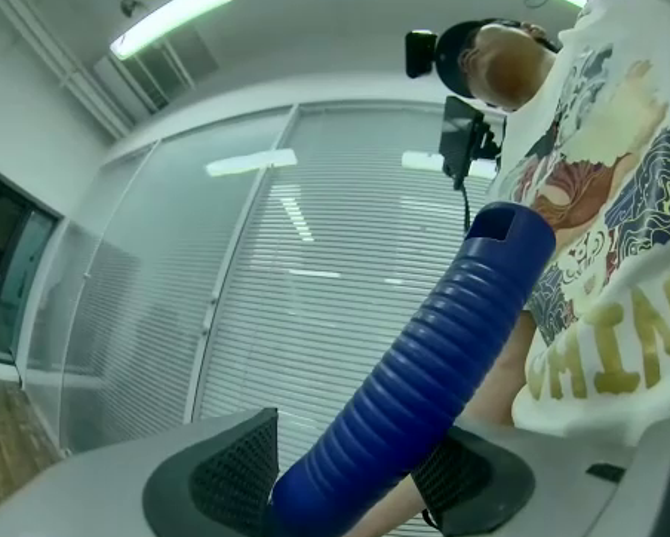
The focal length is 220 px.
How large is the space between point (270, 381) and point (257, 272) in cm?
38.6

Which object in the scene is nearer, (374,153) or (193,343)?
(193,343)

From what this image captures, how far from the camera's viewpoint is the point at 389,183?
86.4cm

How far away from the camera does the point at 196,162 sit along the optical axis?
1.196 metres

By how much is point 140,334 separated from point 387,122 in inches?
60.33

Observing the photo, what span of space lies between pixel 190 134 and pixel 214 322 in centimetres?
151.6

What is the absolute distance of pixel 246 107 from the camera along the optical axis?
52.99 inches

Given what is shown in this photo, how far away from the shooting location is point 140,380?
26.80 inches

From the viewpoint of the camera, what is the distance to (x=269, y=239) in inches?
33.16

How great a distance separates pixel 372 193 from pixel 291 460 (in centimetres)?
96.1

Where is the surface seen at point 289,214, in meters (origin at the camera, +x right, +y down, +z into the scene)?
(-0.178, -0.216, 0.876)

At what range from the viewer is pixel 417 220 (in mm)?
770

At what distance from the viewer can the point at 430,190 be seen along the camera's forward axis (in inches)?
32.21

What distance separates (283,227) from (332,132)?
0.601 meters

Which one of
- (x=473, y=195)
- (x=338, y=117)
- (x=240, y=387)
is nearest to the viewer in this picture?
(x=240, y=387)

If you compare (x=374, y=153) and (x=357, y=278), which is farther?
(x=374, y=153)

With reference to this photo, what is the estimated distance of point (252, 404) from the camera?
1.970ft

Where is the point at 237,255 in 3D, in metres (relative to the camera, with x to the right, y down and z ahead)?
(-0.375, -0.055, 0.834)

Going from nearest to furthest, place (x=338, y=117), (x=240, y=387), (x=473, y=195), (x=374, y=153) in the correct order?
(x=240, y=387)
(x=473, y=195)
(x=374, y=153)
(x=338, y=117)

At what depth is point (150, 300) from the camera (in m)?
0.830

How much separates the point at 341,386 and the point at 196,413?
1.727 feet

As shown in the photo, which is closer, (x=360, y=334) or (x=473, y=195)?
(x=360, y=334)

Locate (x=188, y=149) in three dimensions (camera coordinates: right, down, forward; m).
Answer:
(-0.973, -0.830, 1.300)
